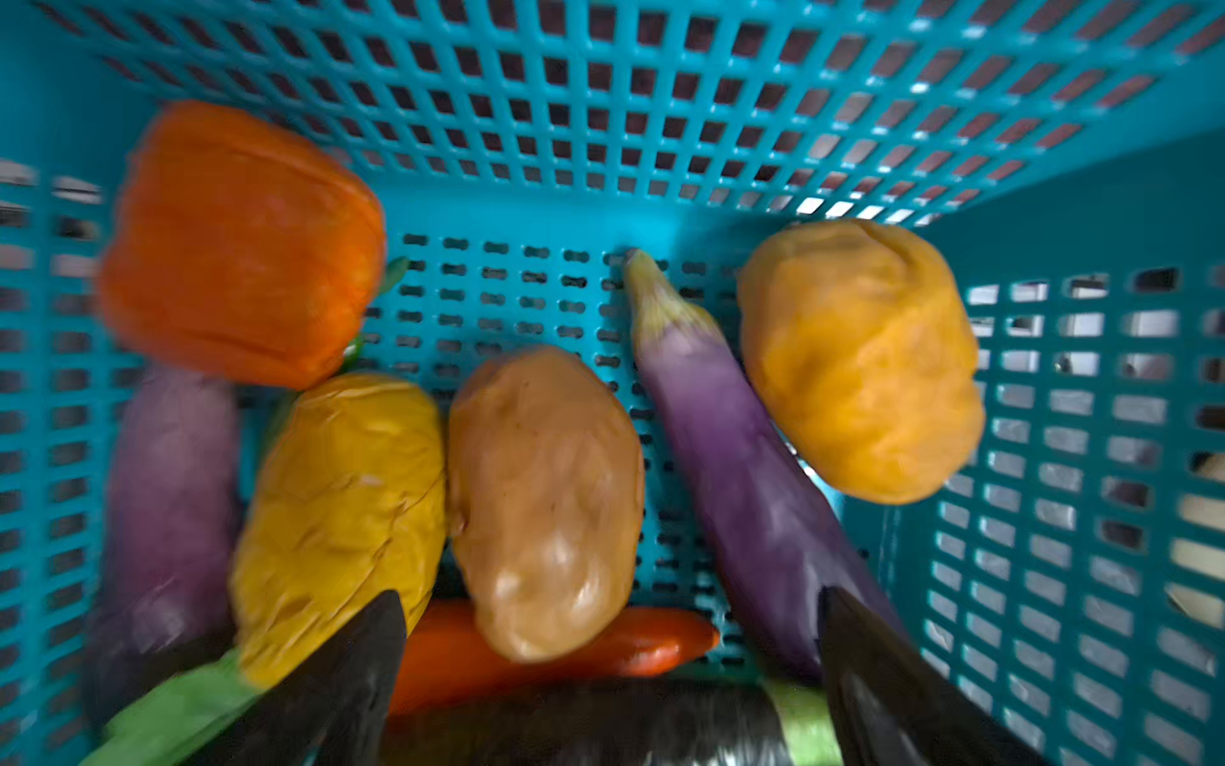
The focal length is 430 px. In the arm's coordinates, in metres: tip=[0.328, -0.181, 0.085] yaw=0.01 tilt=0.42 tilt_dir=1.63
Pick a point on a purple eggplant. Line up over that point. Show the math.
Purple eggplant: at (785, 551)
Spot straight below the gripper: (602, 563)
Error right in the image ~ 0.054 m
Error up in the image ~ -0.002 m
Image right, in the arm's axes = (cos(yaw), sin(yaw)) = (cos(0.01), sin(0.01)) = (1.000, 0.010)
Image up, in the arm's axes = (-sin(yaw), cos(yaw)) = (-0.010, 1.000)
Move = error right * image right + error up * image up = 0.054 * (1.000, 0.010) + (-0.002) * (-0.010, 1.000) = (0.054, -0.001) m
Goal = tip + move = (0.328, -0.181) + (0.054, -0.001) = (0.382, -0.182) m
Length of the move = sqrt(0.054**2 + (-0.001)**2) = 0.054 m
Lined up already (within 0.02 m)? 0.054 >= 0.02, so no
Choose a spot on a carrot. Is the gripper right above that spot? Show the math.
Carrot: at (453, 668)
Spot straight below the gripper: (602, 563)
Error right in the image ~ -0.047 m
Error up in the image ~ -0.040 m
Image right, in the arm's axes = (cos(yaw), sin(yaw)) = (cos(0.01), sin(0.01)) = (1.000, 0.010)
Image up, in the arm's axes = (-sin(yaw), cos(yaw)) = (-0.010, 1.000)
Move = error right * image right + error up * image up = -0.047 * (1.000, 0.010) + (-0.040) * (-0.010, 1.000) = (-0.047, -0.040) m
Goal = tip + move = (0.328, -0.181) + (-0.047, -0.040) = (0.281, -0.221) m
Length of the move = sqrt((-0.047)**2 + (-0.040)**2) = 0.062 m
Lined up (within 0.02 m)? 0.062 >= 0.02, so no
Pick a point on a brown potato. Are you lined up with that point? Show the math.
Brown potato: at (546, 477)
Spot straight below the gripper: (602, 563)
Error right in the image ~ -0.015 m
Error up in the image ~ 0.022 m
Image right, in the arm's axes = (cos(yaw), sin(yaw)) = (cos(0.01), sin(0.01)) = (1.000, 0.010)
Image up, in the arm's axes = (-sin(yaw), cos(yaw)) = (-0.010, 1.000)
Move = error right * image right + error up * image up = -0.015 * (1.000, 0.010) + 0.022 * (-0.010, 1.000) = (-0.015, 0.022) m
Goal = tip + move = (0.328, -0.181) + (-0.015, 0.022) = (0.313, -0.159) m
Length of the move = sqrt((-0.015)**2 + 0.022**2) = 0.027 m
Lined up (within 0.02 m)? 0.027 >= 0.02, so no
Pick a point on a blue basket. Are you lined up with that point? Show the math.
Blue basket: at (550, 131)
Spot straight below the gripper: (602, 563)
Error right in the image ~ -0.015 m
Error up in the image ~ 0.113 m
Image right, in the arm's axes = (cos(yaw), sin(yaw)) = (cos(0.01), sin(0.01)) = (1.000, 0.010)
Image up, in the arm's axes = (-sin(yaw), cos(yaw)) = (-0.010, 1.000)
Move = error right * image right + error up * image up = -0.015 * (1.000, 0.010) + 0.113 * (-0.010, 1.000) = (-0.016, 0.113) m
Goal = tip + move = (0.328, -0.181) + (-0.016, 0.113) = (0.312, -0.068) m
Length of the move = sqrt((-0.016)**2 + 0.113**2) = 0.114 m
Lined up (within 0.02 m)? 0.114 >= 0.02, so no
